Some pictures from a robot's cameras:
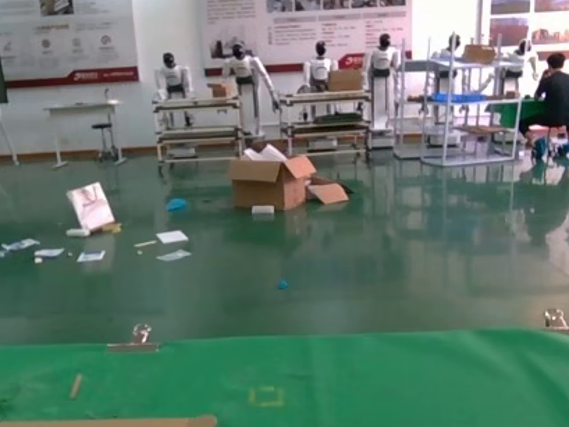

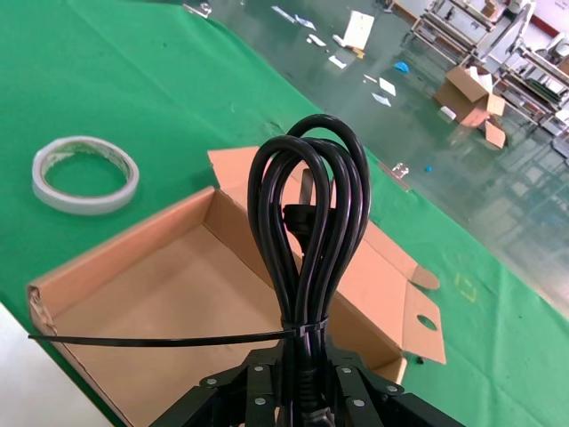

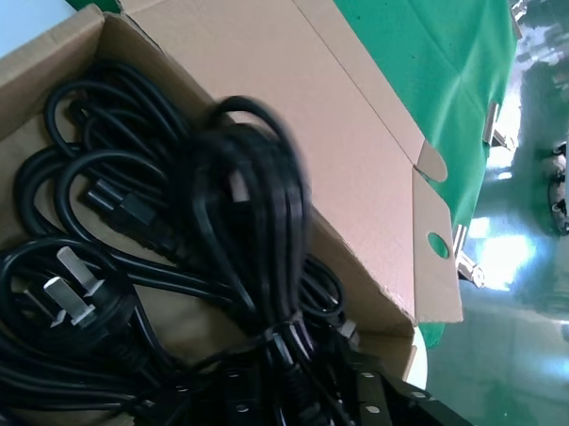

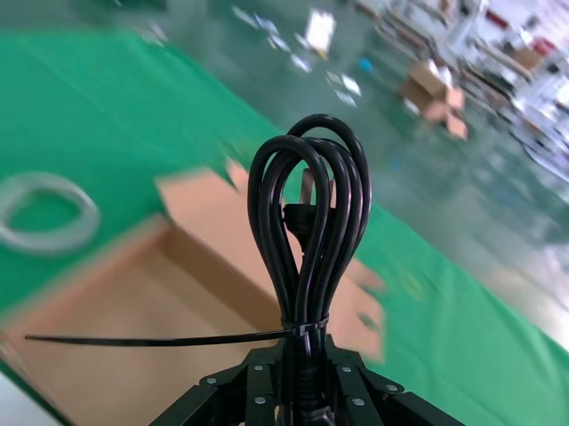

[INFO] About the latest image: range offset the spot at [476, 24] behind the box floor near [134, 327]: 5.23 m
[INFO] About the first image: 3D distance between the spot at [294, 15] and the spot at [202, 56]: 1.19 m
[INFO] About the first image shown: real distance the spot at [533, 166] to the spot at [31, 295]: 5.35 m
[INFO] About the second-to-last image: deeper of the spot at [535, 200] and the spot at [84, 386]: the spot at [535, 200]
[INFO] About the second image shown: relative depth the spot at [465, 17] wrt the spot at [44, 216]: 5.18 m
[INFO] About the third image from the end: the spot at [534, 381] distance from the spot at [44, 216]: 0.61 m
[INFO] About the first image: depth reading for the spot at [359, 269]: 3.42 m
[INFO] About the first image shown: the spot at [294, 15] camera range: 6.59 m
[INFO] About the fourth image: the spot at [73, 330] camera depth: 0.31 m
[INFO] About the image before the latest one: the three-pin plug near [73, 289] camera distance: 0.15 m
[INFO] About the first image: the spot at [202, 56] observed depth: 6.65 m
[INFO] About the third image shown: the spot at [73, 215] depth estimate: 0.17 m
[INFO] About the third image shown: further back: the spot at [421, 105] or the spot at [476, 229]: the spot at [476, 229]
